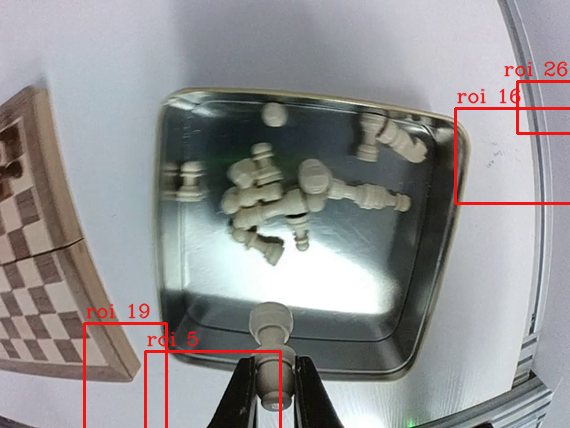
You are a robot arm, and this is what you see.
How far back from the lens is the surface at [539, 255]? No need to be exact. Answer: 23 centimeters.
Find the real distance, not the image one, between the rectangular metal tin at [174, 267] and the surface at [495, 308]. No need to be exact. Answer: 29 centimeters.
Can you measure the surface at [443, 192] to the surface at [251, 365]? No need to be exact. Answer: 17 centimeters.
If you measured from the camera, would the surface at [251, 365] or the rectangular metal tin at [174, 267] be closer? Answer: The surface at [251, 365].
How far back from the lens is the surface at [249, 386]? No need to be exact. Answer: 7 centimeters.
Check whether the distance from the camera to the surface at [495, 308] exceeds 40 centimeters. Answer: No.
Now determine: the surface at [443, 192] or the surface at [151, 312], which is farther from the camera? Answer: The surface at [151, 312].
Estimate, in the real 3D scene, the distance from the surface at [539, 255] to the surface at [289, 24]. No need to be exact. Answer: 32 centimeters.
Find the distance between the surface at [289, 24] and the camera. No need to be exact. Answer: 19 centimeters.
